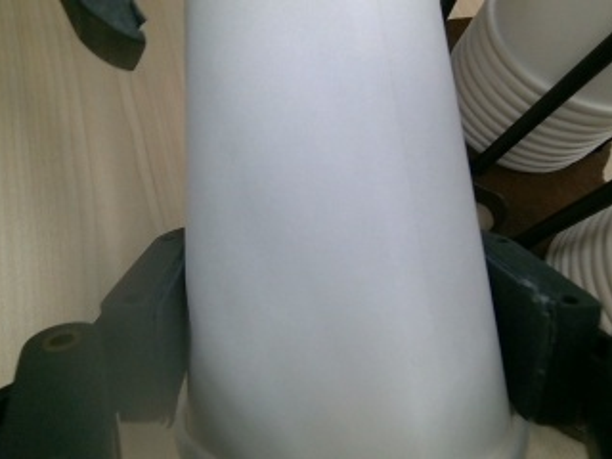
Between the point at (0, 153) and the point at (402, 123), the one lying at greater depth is the point at (0, 153).
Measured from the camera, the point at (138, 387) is 6.1 cm away.
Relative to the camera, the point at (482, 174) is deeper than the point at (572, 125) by 2.7 cm.
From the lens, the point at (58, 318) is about 14.6 cm away.
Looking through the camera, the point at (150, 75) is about 19.0 cm away.
